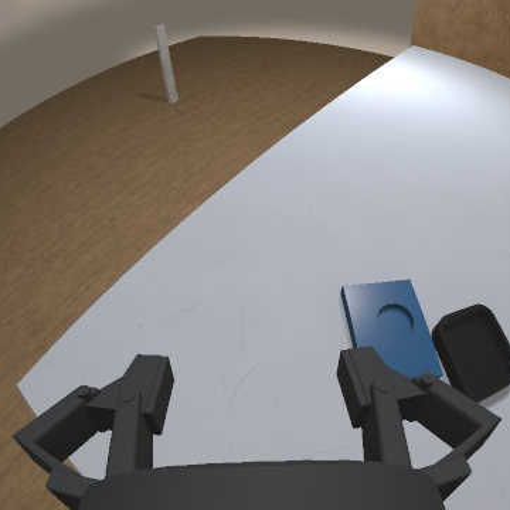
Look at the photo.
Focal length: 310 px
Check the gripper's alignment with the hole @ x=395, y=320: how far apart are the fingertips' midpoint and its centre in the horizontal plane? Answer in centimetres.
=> 11.3 cm
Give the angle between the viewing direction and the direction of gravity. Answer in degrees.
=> 41°
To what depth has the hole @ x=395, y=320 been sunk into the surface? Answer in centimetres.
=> 0.5 cm
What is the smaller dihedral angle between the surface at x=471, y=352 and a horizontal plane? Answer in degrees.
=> 0°
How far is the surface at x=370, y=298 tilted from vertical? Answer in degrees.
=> 90°
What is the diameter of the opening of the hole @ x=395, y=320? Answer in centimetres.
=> 2.9 cm
